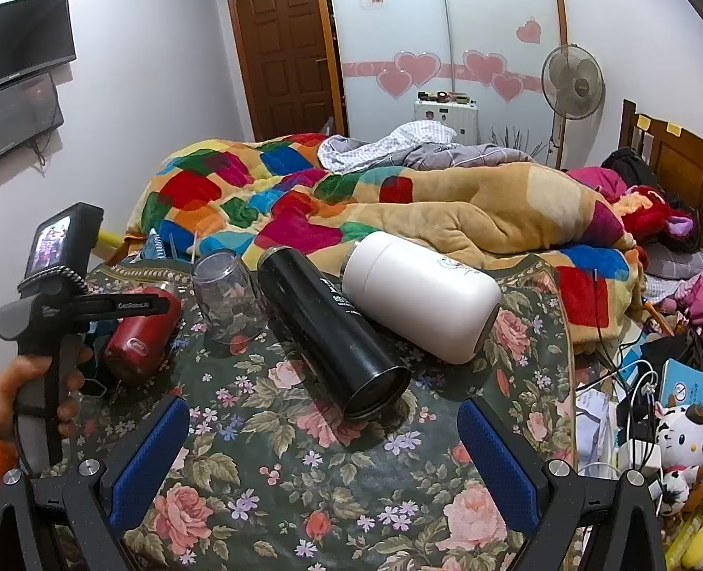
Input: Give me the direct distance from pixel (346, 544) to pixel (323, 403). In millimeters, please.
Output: They're about 124 millimeters apart.
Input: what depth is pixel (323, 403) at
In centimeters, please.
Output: 26 centimeters or so.
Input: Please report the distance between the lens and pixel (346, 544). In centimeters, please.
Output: 17 centimeters from the camera.
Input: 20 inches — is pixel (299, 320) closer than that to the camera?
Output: Yes
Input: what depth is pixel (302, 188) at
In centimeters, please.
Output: I'd estimate 78 centimeters.
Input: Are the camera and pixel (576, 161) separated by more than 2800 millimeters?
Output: No
